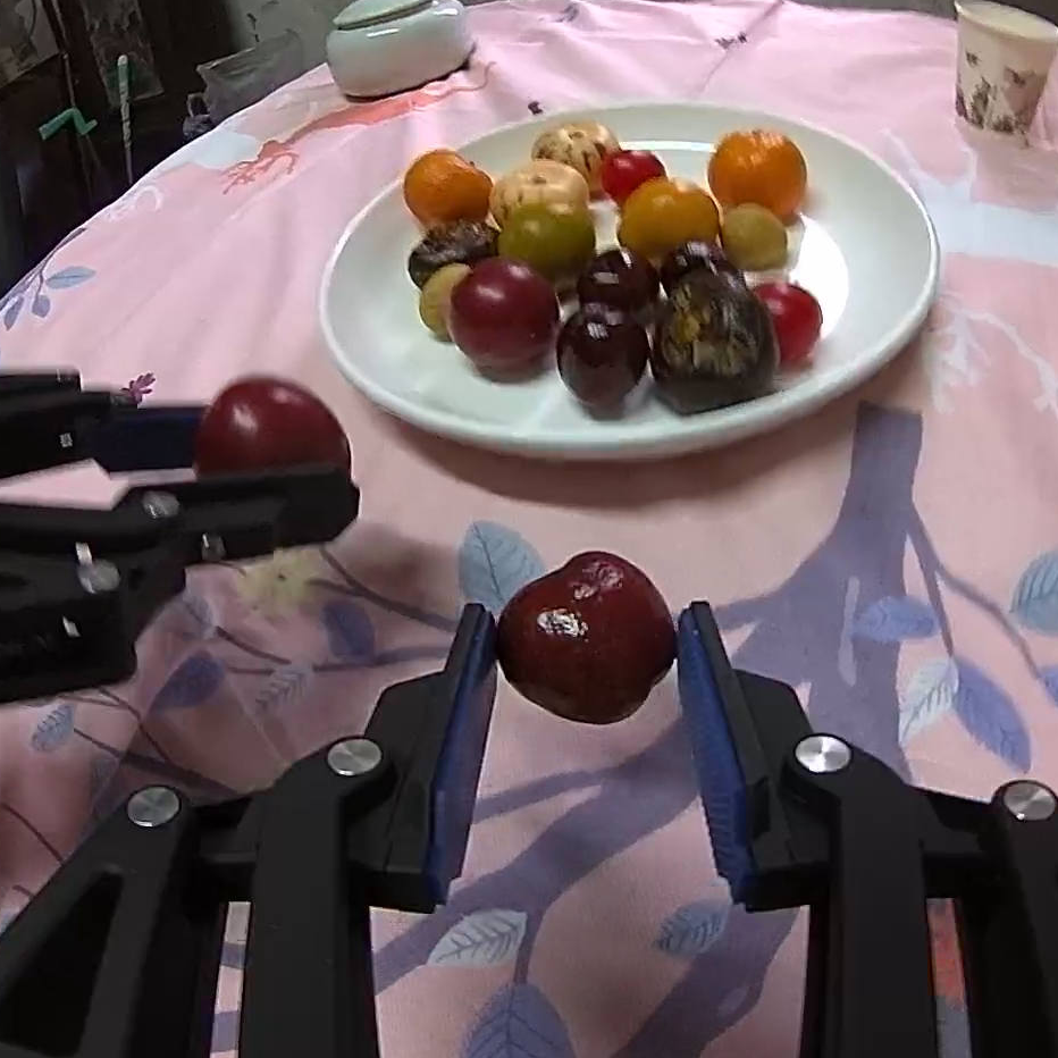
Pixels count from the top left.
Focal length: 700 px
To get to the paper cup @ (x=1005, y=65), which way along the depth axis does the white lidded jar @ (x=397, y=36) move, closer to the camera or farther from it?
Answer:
closer
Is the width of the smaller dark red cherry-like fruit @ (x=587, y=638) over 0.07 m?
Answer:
No.
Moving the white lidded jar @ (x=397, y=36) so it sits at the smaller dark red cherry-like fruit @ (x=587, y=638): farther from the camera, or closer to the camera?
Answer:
closer
